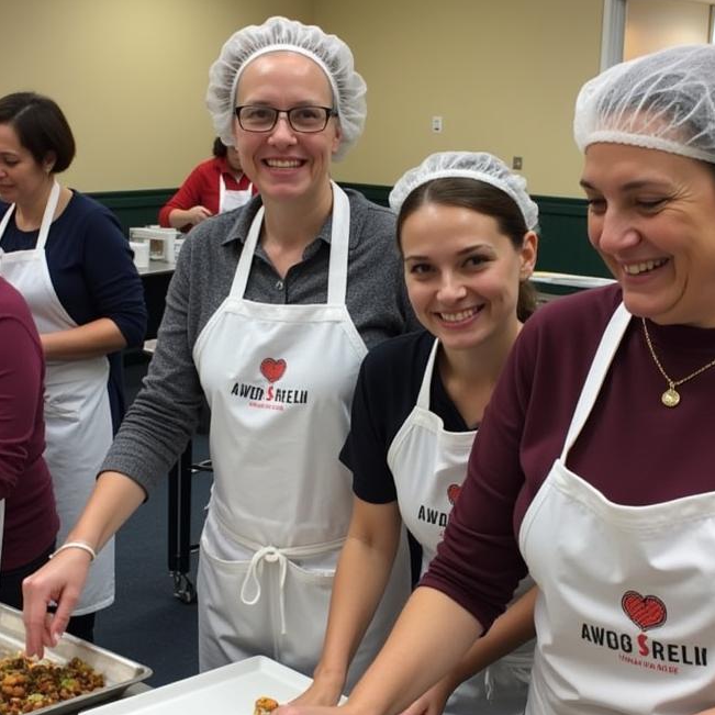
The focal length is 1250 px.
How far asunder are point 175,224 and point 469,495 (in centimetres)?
534

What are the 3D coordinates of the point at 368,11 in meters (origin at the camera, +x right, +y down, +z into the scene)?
(0.08, -2.50, 9.16)

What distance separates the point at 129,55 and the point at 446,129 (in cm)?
223

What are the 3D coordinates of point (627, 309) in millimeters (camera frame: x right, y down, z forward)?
(301, -54, 1408)

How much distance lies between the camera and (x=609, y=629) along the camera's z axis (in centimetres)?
138

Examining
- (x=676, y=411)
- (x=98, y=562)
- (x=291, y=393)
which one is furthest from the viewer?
(x=98, y=562)

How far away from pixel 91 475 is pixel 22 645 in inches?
64.1

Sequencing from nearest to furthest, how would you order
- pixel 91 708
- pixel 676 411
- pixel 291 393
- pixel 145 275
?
pixel 676 411 < pixel 91 708 < pixel 291 393 < pixel 145 275

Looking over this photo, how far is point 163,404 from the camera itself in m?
2.15

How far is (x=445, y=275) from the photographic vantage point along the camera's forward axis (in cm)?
176

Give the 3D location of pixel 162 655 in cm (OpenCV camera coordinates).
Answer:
(-62, 95, 394)

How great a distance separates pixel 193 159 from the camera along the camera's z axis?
8.72m

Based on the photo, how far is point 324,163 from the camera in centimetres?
205

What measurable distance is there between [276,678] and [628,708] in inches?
24.6

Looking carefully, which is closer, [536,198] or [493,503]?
[493,503]

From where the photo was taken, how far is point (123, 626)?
13.7 ft

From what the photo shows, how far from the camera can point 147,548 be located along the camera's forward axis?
4960 mm

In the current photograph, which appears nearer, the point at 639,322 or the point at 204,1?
the point at 639,322

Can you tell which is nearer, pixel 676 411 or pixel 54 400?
pixel 676 411

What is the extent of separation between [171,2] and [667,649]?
768 cm

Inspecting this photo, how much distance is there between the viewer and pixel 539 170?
328 inches

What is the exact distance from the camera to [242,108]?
2.02 m

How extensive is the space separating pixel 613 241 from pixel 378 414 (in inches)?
26.8
